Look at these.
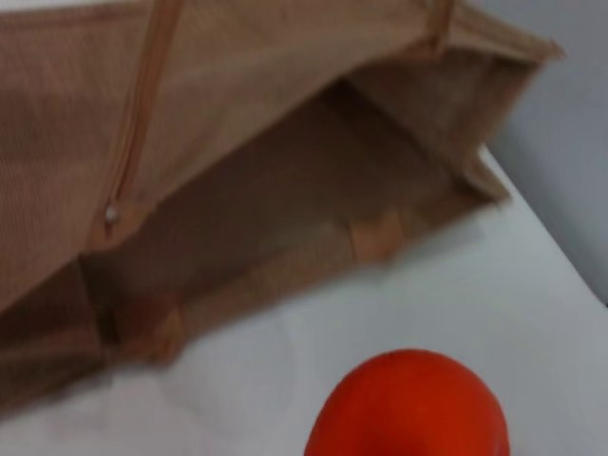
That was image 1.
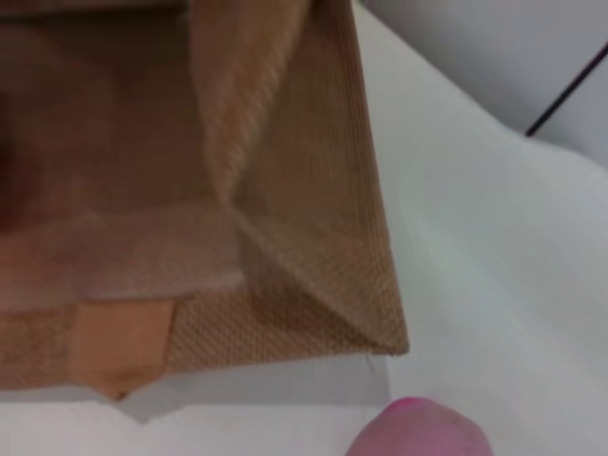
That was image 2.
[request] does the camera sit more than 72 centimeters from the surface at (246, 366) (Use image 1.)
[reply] no
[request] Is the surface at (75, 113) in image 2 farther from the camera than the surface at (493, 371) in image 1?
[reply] no
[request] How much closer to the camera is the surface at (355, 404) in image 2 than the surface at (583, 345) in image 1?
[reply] 18.1 centimeters
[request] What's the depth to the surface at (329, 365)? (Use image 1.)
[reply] about 37.3 centimeters
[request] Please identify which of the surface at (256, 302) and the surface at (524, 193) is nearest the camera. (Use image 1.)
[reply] the surface at (256, 302)
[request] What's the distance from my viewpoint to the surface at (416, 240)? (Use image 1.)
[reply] about 42.7 centimeters
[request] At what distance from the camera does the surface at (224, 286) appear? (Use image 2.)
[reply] about 23.2 centimeters
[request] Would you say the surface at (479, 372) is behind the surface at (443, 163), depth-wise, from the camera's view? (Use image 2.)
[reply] no
